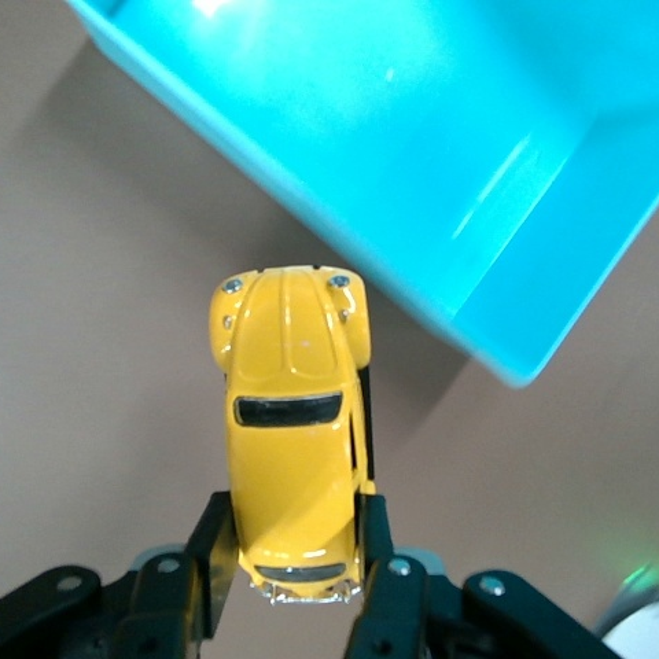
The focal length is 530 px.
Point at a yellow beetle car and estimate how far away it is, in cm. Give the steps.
Pixel: (291, 343)
Endpoints: (288, 267), (297, 600)
Size in pixels = √((297 - 288)² + (600 - 267)²) = 333 px
True size ≈ 9.7 cm
Distance from the camera = focal length × true size / size in pixels = 530 × 9.7 / 333 = 15.4 cm
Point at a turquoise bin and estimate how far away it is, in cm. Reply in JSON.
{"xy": [479, 150], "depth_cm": 39.8}
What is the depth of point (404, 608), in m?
0.100
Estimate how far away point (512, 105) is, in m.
0.399
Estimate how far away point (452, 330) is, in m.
0.327
